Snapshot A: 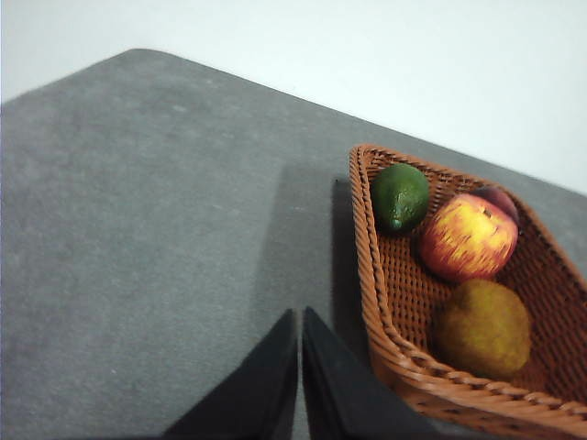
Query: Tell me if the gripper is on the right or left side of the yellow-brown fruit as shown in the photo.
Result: Left.
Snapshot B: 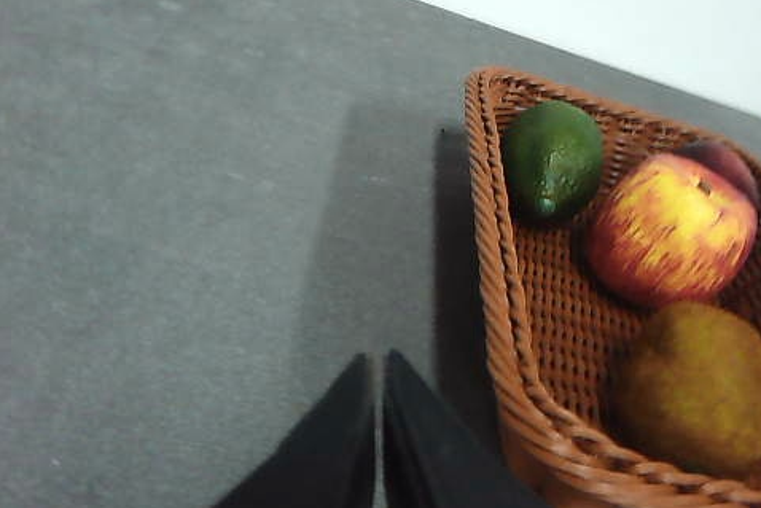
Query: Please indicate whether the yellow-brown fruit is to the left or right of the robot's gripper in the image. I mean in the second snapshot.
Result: Right.
